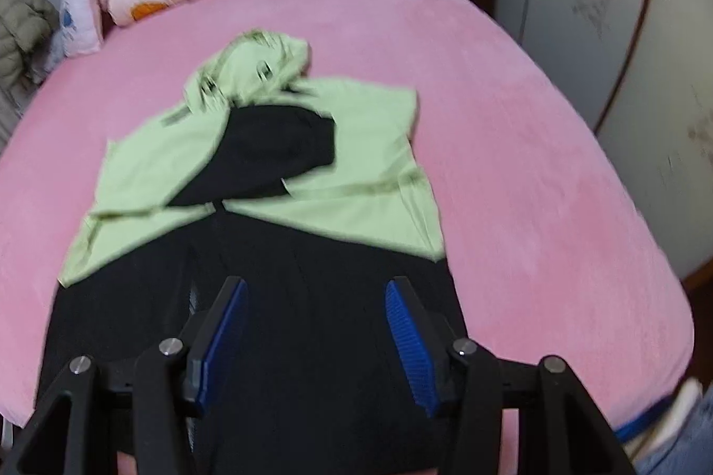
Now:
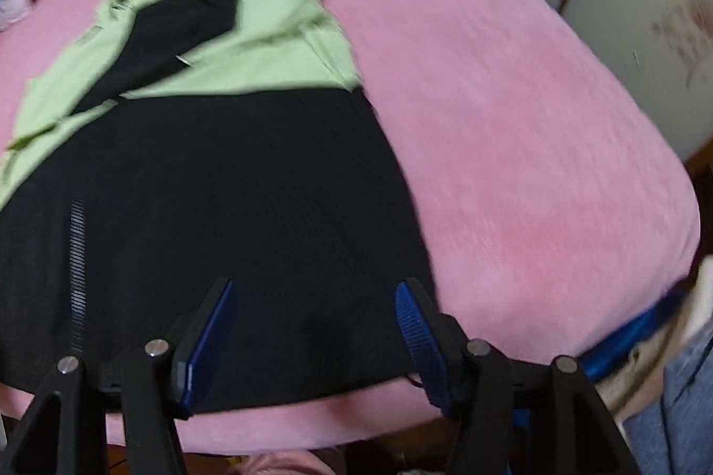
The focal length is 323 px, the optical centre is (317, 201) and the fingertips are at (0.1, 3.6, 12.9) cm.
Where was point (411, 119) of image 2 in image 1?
[478, 287]
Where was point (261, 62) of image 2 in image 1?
[361, 210]
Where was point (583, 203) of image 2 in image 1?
[589, 353]
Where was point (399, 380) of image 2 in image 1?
[426, 472]
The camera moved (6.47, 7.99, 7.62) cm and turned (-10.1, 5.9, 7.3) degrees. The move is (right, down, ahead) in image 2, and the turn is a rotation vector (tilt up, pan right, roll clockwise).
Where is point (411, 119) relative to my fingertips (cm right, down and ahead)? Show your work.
Match in image 1: (478, 287)
Lens distortion: too large to triangulate
Estimated depth ≈ 24.8 cm
Right of the camera ≈ 7.6 cm
Down from the camera ≈ -6.6 cm
Offset = (right, down, depth) - fingertips = (7.6, -6.6, 24.8) - (0.1, 3.6, 12.9) = (7.5, -10.2, 11.9) cm
Is that point where the fingertips would close? no
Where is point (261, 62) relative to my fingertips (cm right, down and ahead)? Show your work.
Match in image 1: (361, 210)
Lens distortion: too large to triangulate
Estimated depth ≈ 30.3 cm
Right of the camera ≈ -5.8 cm
Down from the camera ≈ -14.1 cm
Offset = (right, down, depth) - fingertips = (-5.8, -14.1, 30.3) - (0.1, 3.6, 12.9) = (-5.9, -17.7, 17.4) cm
Is that point where the fingertips would close? no
